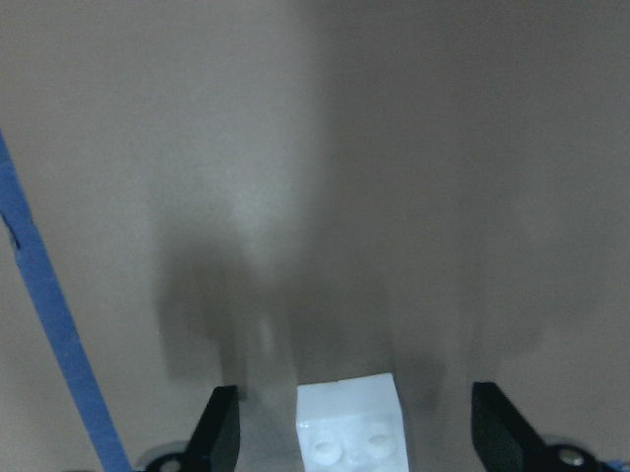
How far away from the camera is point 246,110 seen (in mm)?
130

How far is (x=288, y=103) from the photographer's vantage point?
0.129 meters

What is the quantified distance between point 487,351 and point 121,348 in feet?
0.402

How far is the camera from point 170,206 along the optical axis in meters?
0.138

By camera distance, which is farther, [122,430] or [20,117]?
[122,430]

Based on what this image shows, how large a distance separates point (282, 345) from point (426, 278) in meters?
0.052

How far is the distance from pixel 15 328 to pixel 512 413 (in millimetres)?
156

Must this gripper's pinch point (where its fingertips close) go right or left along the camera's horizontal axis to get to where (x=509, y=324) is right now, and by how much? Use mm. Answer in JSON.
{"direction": "right", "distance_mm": 51}

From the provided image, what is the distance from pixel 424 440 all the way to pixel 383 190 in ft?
0.305

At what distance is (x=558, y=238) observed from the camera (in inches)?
5.58

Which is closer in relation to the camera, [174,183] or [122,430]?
[174,183]

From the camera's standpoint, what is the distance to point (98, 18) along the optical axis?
0.402 feet

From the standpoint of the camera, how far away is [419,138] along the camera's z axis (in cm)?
13.3

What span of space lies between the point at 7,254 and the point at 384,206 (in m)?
0.118

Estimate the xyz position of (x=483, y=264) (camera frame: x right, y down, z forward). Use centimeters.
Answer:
(5.2, 0.9, 14.4)

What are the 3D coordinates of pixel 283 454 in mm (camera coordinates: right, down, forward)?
(-13, 80, 165)

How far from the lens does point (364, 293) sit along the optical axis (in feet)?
0.481

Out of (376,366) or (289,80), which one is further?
(376,366)

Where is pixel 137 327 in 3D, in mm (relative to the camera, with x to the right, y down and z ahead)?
(-60, 30, 149)

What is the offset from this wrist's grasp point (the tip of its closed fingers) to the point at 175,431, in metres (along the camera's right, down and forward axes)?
(-0.063, 0.011, 0.001)

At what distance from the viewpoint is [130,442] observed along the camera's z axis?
0.533 feet

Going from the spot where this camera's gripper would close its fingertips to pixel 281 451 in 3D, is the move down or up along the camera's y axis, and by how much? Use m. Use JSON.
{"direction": "down", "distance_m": 0.020}

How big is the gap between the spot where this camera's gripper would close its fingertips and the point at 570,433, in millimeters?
80

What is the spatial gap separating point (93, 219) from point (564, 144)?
0.468 feet

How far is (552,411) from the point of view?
160mm
